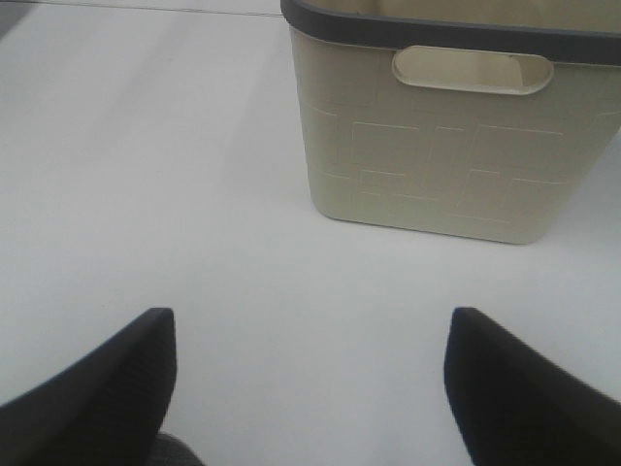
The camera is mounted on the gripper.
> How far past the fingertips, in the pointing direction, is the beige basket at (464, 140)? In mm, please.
Something like 232mm.
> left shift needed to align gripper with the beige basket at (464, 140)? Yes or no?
no
